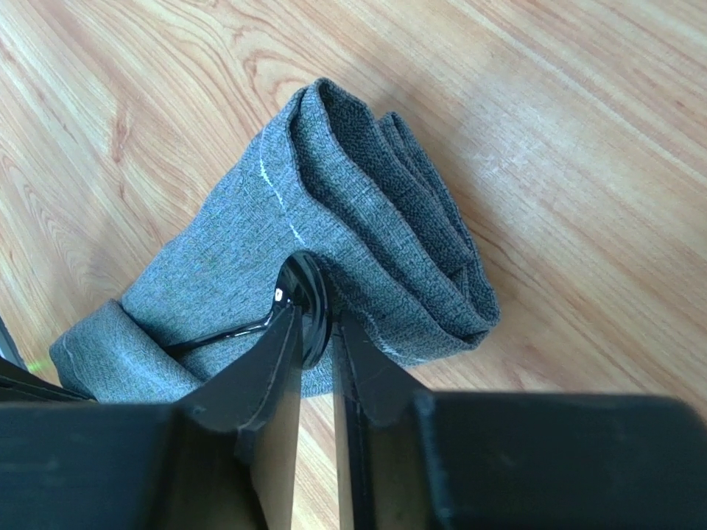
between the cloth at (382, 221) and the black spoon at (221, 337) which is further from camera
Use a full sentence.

Between the cloth at (382, 221) and the black spoon at (221, 337), the more distant from the lens is the black spoon.

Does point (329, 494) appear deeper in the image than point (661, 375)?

Yes

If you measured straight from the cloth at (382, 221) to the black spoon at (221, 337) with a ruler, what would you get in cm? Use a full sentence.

As the crow flies, the cloth at (382, 221) to the black spoon at (221, 337) is 11.0 cm.

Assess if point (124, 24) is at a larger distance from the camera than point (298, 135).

Yes

